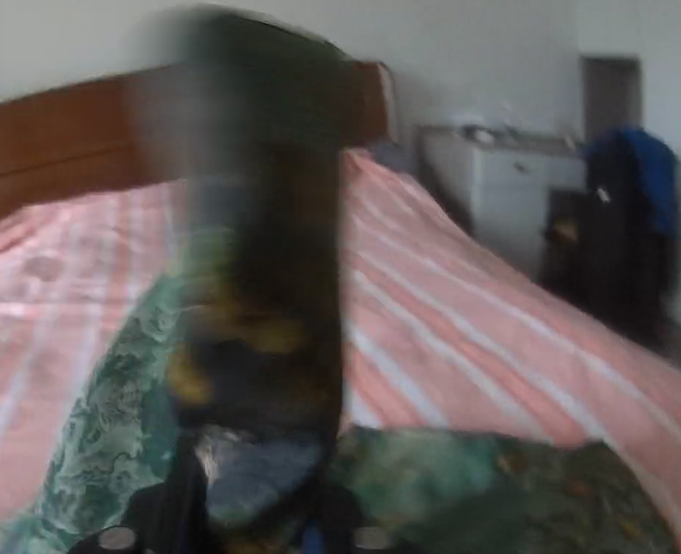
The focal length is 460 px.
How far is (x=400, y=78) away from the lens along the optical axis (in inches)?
72.59

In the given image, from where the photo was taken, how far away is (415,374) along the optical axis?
53.9 cm

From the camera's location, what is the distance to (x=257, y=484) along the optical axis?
3.24 inches

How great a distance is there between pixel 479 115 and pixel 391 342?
169.1 cm

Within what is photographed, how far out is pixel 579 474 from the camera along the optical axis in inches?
12.91

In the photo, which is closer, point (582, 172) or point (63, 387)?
point (63, 387)

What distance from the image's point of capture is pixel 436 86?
74.17 inches

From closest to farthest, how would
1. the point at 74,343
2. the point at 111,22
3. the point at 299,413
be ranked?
the point at 299,413
the point at 74,343
the point at 111,22

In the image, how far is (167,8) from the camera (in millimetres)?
1550

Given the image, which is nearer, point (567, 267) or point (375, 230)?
point (375, 230)

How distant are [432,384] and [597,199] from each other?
1340 millimetres

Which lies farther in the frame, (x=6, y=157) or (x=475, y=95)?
(x=475, y=95)

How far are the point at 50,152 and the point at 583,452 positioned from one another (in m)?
1.56

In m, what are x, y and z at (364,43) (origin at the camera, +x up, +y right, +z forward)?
(0.986, 0.143, 1.766)

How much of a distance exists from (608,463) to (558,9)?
2.38 metres

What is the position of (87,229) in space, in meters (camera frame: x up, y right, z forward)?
(0.134, -0.615, 1.001)

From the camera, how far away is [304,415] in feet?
0.28

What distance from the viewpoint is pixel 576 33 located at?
1.93 metres

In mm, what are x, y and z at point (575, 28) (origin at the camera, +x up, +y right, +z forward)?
(1323, 1305, 1925)

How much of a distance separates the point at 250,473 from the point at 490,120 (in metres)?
2.18

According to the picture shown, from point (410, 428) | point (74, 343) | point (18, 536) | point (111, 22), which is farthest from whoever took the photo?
point (111, 22)

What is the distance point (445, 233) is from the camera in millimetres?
1138
